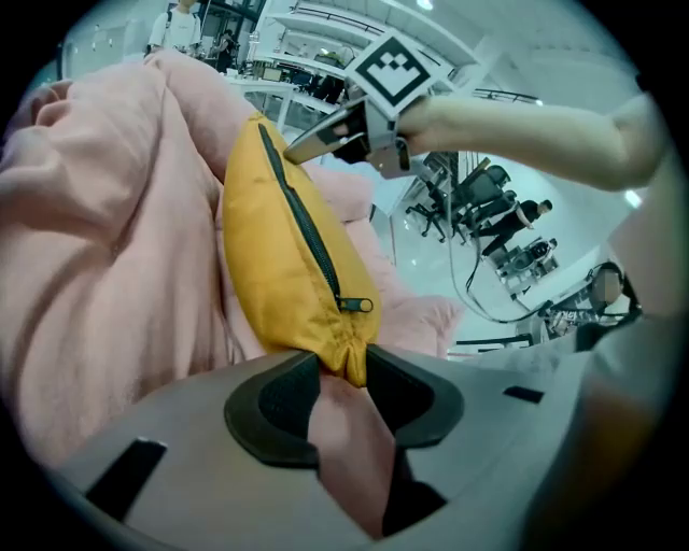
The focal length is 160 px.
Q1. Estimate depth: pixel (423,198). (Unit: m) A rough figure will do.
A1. about 2.17 m

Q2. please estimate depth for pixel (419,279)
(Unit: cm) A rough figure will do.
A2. about 140 cm

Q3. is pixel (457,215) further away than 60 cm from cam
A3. yes

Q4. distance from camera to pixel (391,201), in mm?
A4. about 1074 mm

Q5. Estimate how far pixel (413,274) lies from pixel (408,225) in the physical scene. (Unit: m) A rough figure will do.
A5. about 0.69 m

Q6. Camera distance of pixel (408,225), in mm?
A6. about 1773 mm

